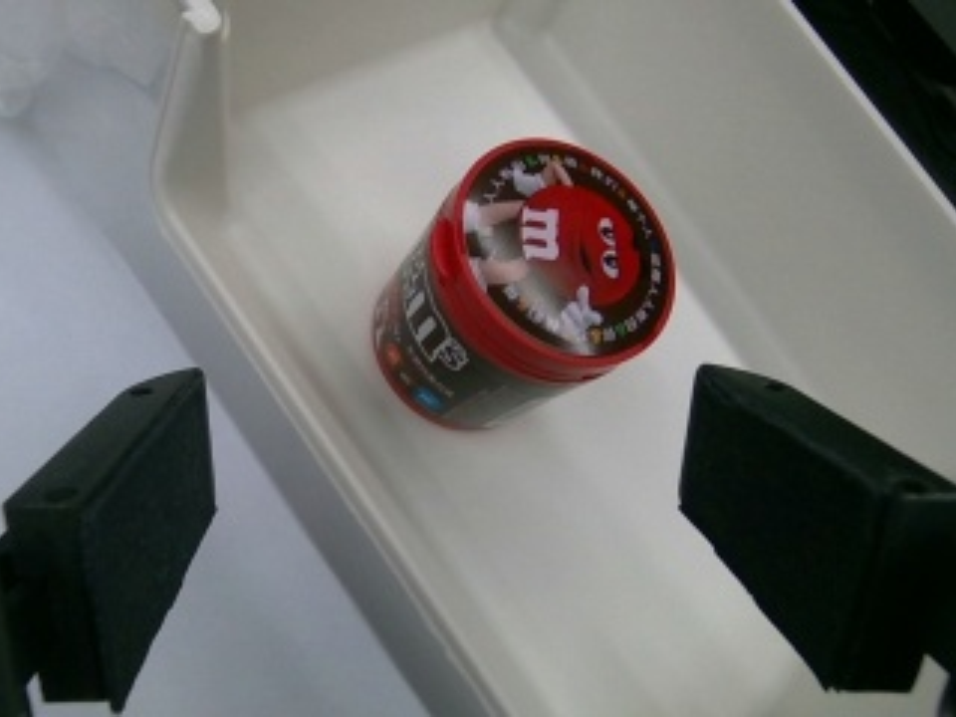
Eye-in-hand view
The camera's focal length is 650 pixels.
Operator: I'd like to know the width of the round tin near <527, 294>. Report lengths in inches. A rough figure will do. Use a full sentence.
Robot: The round tin near <527, 294> measures 2 inches across.
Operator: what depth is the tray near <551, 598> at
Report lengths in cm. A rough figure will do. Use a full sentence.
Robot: The tray near <551, 598> sits 22 centimetres from the camera.
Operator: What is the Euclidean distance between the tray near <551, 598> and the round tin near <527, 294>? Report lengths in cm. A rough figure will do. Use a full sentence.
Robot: The vector from the tray near <551, 598> to the round tin near <527, 294> has a length of 12 centimetres.
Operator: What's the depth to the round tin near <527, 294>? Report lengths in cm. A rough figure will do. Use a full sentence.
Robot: Along the camera's viewing axis, the round tin near <527, 294> is 15 centimetres out.
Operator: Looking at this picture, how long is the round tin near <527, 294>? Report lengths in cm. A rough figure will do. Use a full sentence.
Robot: Physically, the round tin near <527, 294> is about 9 centimetres in length.
